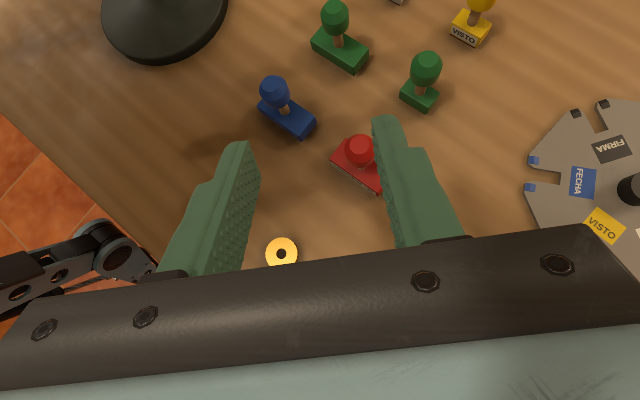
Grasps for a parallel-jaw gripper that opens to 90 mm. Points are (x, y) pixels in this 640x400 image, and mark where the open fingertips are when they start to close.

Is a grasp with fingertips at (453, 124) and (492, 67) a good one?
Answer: No

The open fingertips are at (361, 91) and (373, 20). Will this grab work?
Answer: No

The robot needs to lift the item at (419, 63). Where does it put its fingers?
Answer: [[394, 78], [450, 88]]

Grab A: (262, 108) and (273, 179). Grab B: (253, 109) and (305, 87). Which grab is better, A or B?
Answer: B

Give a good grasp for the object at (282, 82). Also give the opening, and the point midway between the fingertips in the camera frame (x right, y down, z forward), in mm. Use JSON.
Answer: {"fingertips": [[251, 116], [312, 94]], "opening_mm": 55, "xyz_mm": [-32, -80, 302]}

